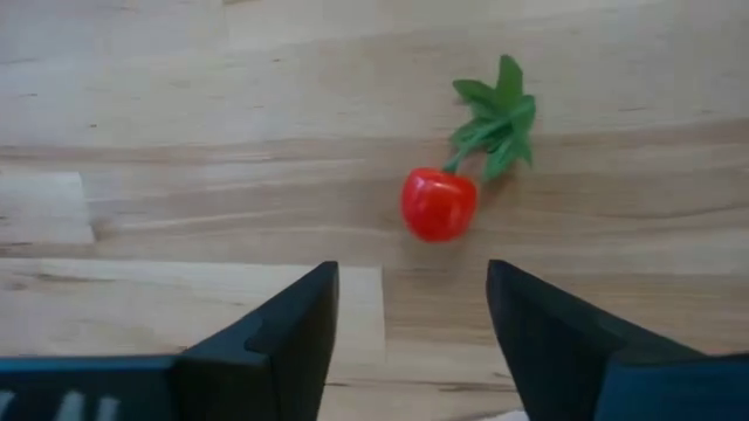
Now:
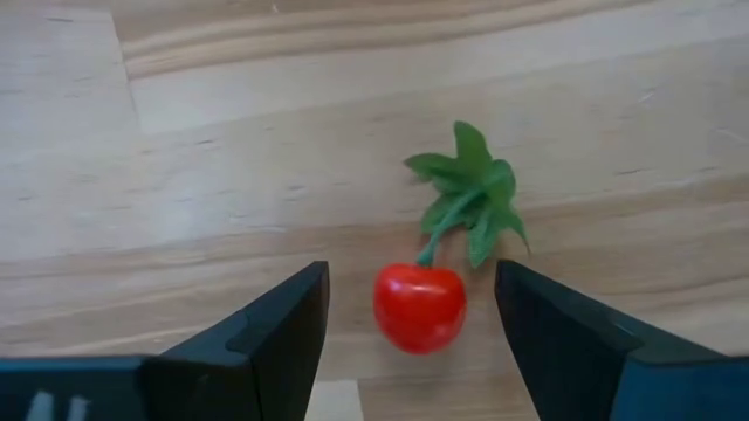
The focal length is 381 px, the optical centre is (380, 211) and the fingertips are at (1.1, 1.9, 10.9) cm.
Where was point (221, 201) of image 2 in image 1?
[290, 111]
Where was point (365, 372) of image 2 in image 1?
[389, 261]
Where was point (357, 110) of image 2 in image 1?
[414, 39]
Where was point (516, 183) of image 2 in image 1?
[536, 116]
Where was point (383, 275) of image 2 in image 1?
[413, 176]
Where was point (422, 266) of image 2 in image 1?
[447, 172]
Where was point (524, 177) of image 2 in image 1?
[545, 106]
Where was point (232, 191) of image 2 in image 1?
[299, 103]
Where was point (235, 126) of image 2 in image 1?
[308, 48]
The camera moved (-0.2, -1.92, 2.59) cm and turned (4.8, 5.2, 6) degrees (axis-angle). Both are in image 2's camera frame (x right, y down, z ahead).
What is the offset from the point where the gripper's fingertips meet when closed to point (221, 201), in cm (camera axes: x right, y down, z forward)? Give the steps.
Same point in image 1: (290, 111)
Lens distortion: small
Corrected for the turn = (290, 111) rotated by (-4.8, -5.2, -6) degrees = (246, 154)
Disparity in y = 154 - 201 = -47 px
Pixels from centre = 154 - 211 = -57 px
Depth = (focal length * move down - pixels from centre * move ahead) / disparity = (381 * (-1.92) - (-57) * 2.59) / (-47) = (-731.52 - (-147.63)) / (-47) = -583.89 / (-47) = 12.4 cm
Right of the camera = (x - centre x) * depth / focal length = (221 - 380) * 12.4 / 381 = -5.2 cm
Down from the camera = (y - centre y) * depth / focal length = (201 - 211) * 12.4 / 381 = -0.3 cm
Offset = (right, down, depth) - fingertips = (-5.2, -0.3, 12.4) - (1.1, 1.9, 10.9) = (-6.3, -2.2, 1.5) cm
Would closing now pinch that exact spot? no
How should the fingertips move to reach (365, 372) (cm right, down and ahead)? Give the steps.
Same point in image 1: (389, 261)
Lens distortion: small
Corrected for the turn = (389, 261) rotated by (-4.8, -5.2, -6) degrees = (361, 295)
Disparity in y = 295 - 372 = -77 px
Pixels from centre = 295 - 211 = 84 px
Depth = (focal length * move down - pixels from centre * move ahead) / disparity = (381 * (-1.92) - 84 * 2.59) / (-77) = (-731.52 - 217.56) / (-77) = -949.08 / (-77) = 12.3 cm
Right of the camera = (x - centre x) * depth / focal length = (365 - 380) * 12.3 / 381 = -0.5 cm
Down from the camera = (y - centre y) * depth / focal length = (372 - 211) * 12.3 / 381 = 5.2 cm
Offset = (right, down, depth) - fingertips = (-0.5, 5.2, 12.3) - (1.1, 1.9, 10.9) = (-1.6, 3.3, 1.4) cm
Would closing now pinch that exact spot? no
